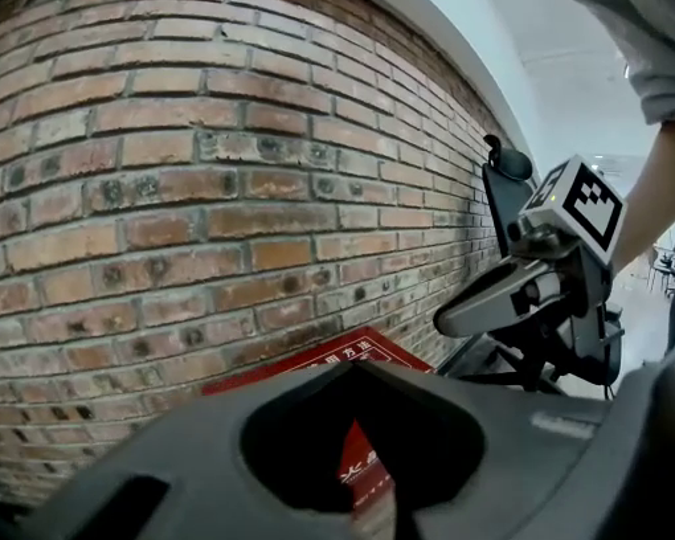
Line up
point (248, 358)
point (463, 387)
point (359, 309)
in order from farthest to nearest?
point (359, 309) > point (248, 358) > point (463, 387)

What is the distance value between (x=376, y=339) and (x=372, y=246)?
0.697 feet

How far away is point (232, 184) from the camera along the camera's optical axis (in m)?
0.28

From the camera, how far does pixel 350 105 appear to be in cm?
35.6

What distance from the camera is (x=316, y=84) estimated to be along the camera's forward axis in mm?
307

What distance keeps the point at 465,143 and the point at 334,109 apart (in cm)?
65.2

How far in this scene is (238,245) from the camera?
0.31 meters

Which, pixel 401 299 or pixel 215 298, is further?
pixel 401 299

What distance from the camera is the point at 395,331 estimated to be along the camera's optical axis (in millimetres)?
587

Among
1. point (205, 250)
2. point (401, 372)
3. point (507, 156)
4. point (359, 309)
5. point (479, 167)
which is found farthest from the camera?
point (479, 167)

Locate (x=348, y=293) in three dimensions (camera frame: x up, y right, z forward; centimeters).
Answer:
(-5.3, 2.6, 45.3)

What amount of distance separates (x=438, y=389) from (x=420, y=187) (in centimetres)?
58.3

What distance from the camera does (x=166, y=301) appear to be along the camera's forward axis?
255 millimetres

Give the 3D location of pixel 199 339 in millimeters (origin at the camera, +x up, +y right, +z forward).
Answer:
(-118, -234, 292)

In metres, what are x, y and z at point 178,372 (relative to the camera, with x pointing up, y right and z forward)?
(-0.180, -0.279, 0.276)

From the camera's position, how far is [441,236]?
637 millimetres

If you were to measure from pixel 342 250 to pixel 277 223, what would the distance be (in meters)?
0.15

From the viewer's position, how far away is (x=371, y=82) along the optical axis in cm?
36.8

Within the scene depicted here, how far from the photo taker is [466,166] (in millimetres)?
677

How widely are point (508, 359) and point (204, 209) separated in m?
1.33

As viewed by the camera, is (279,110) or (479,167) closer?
(279,110)

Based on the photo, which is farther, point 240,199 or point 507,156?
point 507,156

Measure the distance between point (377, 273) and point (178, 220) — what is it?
425mm
